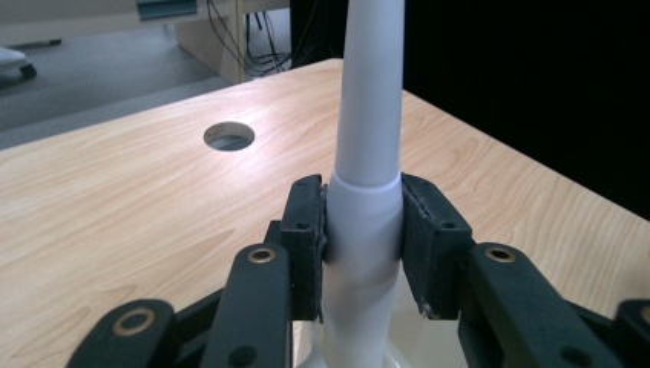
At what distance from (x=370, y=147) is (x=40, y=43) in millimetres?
2226

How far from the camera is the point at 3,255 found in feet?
0.694

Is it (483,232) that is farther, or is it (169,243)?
(483,232)

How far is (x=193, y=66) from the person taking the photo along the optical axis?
168.2cm

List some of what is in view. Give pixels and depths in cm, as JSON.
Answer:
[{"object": "white electric toothbrush", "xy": [368, 154], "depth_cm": 8.4}]

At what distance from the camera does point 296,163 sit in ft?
1.029

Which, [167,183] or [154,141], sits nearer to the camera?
[167,183]

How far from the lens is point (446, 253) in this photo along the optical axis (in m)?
0.076

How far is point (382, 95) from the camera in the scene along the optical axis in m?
0.079

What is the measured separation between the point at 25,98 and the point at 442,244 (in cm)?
177.1

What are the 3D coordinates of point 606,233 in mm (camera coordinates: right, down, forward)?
(257, 45, 301)

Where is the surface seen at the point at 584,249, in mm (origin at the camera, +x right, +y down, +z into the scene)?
(223, 56, 283)

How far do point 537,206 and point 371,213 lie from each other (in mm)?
298

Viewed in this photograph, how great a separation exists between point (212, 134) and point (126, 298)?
0.573 feet

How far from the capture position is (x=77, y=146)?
29.0 cm

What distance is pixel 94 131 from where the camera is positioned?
12.07 inches

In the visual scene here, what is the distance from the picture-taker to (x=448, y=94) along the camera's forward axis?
84.9cm

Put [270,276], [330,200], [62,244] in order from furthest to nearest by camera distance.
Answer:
1. [62,244]
2. [330,200]
3. [270,276]
